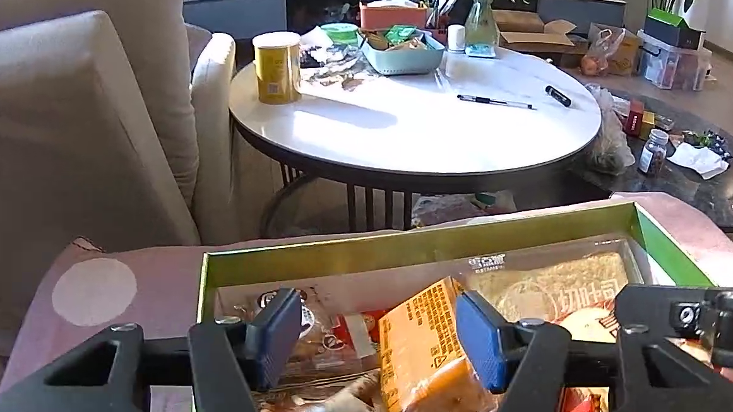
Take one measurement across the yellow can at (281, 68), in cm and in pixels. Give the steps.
Real span ≈ 8.1 cm
Endpoints: (255, 70), (299, 67)
Span in pixels = sqrt((299 - 255)^2 + (70 - 67)^2) = 44 px
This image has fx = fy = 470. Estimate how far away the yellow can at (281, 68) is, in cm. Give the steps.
Depth = focal length * real span / span in pixels = 470 * 8.1 / 44 = 86.5 cm
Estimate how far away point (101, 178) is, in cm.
40.1
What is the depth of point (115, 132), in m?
0.362
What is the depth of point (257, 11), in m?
2.085
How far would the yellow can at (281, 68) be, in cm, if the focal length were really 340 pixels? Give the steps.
Depth = focal length * real span / span in pixels = 340 * 8.1 / 44 = 62.6 cm
